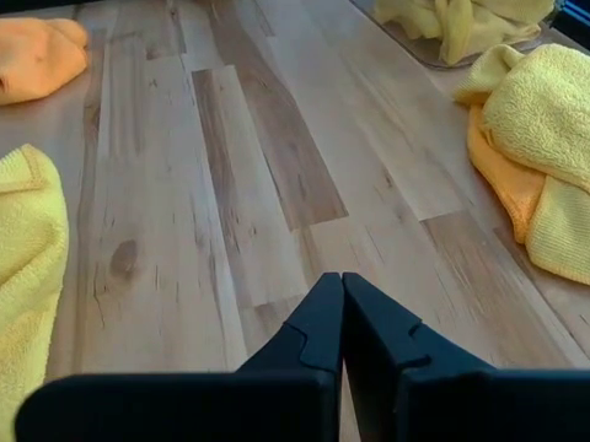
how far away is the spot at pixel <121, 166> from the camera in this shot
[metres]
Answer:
0.323 m
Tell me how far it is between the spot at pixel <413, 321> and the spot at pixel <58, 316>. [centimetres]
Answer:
23.5 cm
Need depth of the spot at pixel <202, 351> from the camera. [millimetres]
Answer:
222 mm
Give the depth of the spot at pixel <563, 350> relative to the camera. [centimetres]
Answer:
21.2 cm
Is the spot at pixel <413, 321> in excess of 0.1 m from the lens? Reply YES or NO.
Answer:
NO
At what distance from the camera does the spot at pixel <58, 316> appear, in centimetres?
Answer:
24.0 cm
